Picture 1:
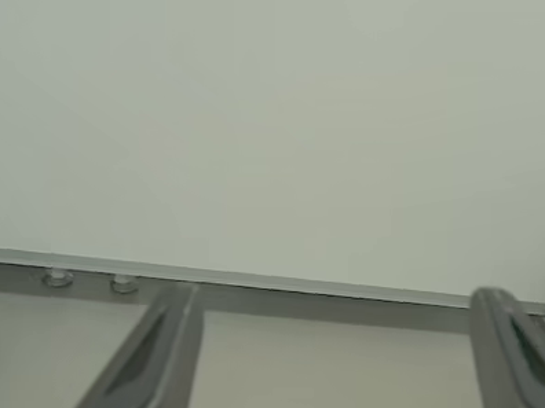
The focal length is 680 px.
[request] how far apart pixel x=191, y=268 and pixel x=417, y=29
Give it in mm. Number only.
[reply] 390
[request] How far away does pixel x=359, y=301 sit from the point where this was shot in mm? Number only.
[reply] 984
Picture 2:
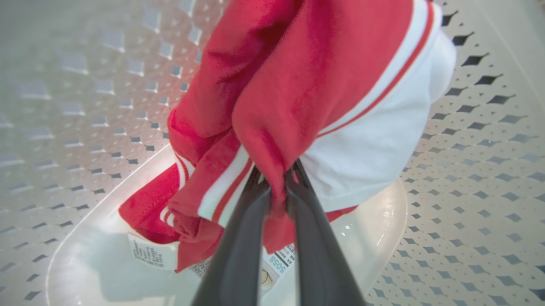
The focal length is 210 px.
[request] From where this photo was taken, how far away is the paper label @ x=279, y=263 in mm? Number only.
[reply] 174
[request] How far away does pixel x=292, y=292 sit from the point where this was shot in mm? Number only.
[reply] 175
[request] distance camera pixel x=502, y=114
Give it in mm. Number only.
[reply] 107
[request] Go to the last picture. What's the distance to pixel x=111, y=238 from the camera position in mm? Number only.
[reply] 134
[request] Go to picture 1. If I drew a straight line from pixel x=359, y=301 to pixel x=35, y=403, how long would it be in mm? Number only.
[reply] 468
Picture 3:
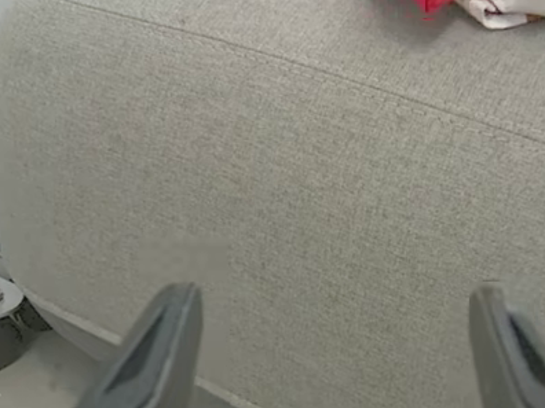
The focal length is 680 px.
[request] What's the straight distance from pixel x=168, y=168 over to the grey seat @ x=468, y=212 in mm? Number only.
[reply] 163
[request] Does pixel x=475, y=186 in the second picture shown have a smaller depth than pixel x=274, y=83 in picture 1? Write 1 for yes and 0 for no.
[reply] 1
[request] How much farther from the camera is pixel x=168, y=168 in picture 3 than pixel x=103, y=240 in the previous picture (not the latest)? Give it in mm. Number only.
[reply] 242
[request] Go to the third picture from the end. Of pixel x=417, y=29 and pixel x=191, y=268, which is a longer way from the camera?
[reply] pixel x=191, y=268
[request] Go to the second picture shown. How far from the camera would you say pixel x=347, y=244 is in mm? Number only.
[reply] 190
